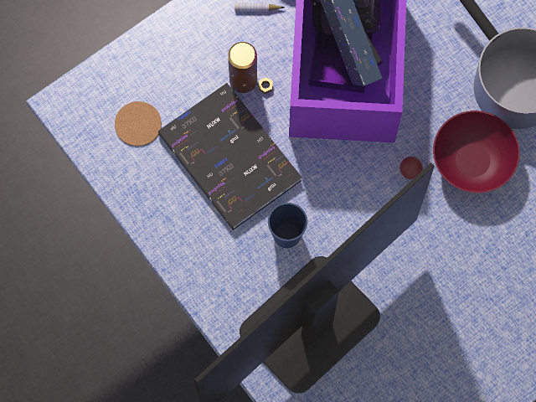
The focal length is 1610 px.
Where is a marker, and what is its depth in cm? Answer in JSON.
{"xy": [255, 7], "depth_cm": 308.0}
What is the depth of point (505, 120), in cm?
299.3
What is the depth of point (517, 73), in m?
3.06
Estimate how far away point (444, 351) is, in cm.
290.6
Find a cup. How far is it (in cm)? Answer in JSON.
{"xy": [287, 224], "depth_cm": 296.9}
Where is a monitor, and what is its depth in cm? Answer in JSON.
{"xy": [308, 310], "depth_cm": 266.8}
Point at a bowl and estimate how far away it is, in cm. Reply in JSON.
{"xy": [476, 152], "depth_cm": 301.0}
